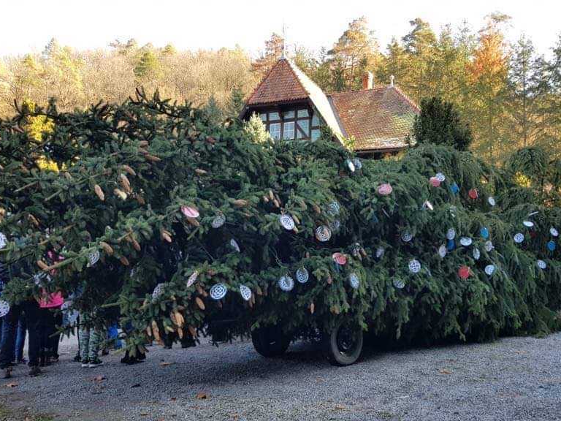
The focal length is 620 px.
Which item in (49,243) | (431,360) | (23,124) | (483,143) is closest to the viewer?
(49,243)

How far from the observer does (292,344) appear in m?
9.23

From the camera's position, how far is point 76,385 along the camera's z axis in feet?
20.9

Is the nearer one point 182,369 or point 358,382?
point 358,382

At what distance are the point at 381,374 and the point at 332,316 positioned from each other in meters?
0.76

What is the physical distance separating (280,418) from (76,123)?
10.9 feet

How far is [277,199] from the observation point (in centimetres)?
601

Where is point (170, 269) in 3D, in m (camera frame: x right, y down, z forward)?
(-1.02, 0.54, 5.76)

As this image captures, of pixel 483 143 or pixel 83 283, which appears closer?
pixel 83 283

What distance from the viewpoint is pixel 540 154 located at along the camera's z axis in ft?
36.1

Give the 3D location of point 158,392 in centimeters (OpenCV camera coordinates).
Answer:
(-116, 174, 593)

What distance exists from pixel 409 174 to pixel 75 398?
4.42 m

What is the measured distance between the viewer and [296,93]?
28.2m

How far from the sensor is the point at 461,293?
7648 mm

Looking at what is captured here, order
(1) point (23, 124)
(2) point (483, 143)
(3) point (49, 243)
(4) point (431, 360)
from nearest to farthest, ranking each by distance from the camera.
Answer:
(3) point (49, 243)
(1) point (23, 124)
(4) point (431, 360)
(2) point (483, 143)

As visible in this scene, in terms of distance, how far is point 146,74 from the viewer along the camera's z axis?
49839mm

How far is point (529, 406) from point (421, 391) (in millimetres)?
922

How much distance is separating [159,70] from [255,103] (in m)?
24.8

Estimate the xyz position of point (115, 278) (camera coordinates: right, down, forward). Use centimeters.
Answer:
(-155, 64, 585)

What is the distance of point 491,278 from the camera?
8.20 meters

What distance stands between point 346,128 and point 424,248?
77.4 feet

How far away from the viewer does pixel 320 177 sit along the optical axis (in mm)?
6419
